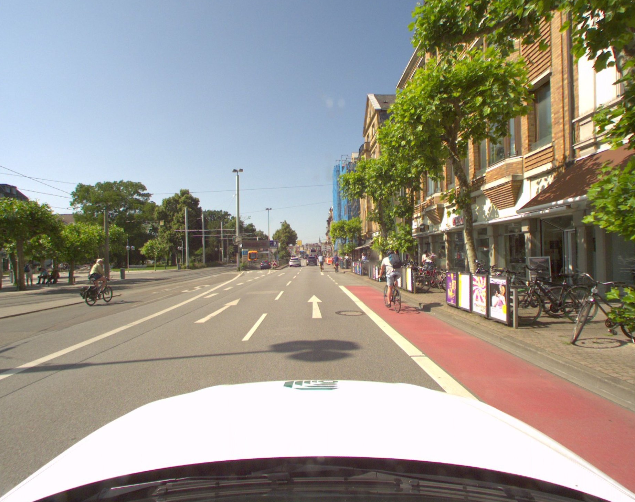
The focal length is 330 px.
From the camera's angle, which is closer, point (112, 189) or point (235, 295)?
point (235, 295)

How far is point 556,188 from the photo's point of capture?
31.1 ft

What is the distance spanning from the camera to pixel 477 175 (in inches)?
668

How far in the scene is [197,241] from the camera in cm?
6554

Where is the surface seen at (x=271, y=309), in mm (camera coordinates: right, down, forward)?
(-1462, 1790, 10357)

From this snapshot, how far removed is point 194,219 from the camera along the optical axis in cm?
6347

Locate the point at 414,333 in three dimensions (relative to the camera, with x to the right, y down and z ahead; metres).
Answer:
(1.96, 1.66, 6.86)

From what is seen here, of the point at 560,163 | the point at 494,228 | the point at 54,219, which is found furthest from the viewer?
the point at 54,219

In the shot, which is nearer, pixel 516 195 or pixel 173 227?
pixel 516 195

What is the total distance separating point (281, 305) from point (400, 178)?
905 cm

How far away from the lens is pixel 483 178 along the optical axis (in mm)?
16021

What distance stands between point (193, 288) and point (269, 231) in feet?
192

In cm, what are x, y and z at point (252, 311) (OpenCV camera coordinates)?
(-201, 183, 1010)

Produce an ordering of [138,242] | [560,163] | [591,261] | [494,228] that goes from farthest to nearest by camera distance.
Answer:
1. [138,242]
2. [494,228]
3. [560,163]
4. [591,261]

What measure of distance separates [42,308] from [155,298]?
4.11m

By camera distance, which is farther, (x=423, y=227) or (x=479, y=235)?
(x=423, y=227)

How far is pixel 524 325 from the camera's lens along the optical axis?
6.83 metres

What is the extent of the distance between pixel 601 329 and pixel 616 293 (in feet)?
4.44

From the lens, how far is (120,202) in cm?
7268

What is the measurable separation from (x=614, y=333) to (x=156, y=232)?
80.7 meters

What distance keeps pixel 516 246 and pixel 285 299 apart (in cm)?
1084

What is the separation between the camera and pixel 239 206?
42141 millimetres

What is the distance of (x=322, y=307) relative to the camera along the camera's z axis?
10.3 metres
